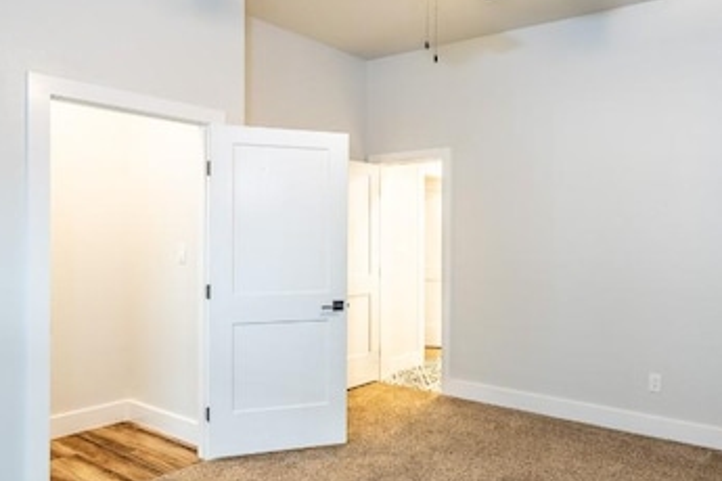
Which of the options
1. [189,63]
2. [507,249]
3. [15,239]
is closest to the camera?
[15,239]

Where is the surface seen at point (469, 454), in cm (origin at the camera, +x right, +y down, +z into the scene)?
(70, 135, 351)

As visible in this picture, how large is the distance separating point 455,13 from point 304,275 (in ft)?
7.15

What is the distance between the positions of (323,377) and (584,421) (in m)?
1.92

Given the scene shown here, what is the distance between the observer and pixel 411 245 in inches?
228

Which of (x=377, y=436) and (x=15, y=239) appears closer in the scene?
(x=15, y=239)

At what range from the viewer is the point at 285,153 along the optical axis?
380 centimetres

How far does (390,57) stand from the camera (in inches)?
209

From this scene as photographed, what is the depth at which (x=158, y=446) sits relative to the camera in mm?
4144

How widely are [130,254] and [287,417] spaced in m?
1.80

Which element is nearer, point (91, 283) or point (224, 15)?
point (224, 15)

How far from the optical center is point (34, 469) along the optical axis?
3081 mm

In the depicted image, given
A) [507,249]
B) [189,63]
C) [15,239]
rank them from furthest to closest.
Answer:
[507,249], [189,63], [15,239]

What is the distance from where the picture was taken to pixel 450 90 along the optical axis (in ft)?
15.9

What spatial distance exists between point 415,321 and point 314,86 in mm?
2469

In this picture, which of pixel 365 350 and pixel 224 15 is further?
pixel 365 350

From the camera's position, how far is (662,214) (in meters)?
3.56

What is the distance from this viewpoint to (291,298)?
383 cm

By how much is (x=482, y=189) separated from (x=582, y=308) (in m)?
1.29

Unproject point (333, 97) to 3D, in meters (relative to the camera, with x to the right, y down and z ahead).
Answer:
(-0.19, -1.27, 5.24)

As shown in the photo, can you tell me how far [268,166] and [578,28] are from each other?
8.00ft

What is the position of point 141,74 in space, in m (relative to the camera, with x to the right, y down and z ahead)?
(-1.14, -0.90, 3.43)

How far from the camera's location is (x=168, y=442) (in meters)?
4.22
